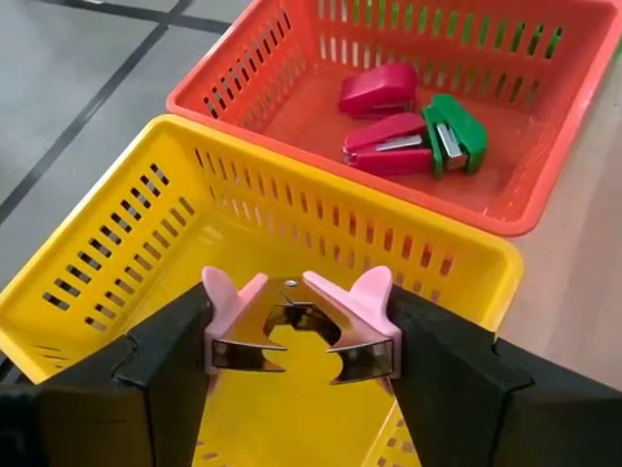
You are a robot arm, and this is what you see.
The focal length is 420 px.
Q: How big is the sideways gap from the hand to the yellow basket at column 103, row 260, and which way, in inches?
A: Left by 3.1 inches
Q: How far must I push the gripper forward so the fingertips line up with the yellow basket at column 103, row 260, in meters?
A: 0.071 meters
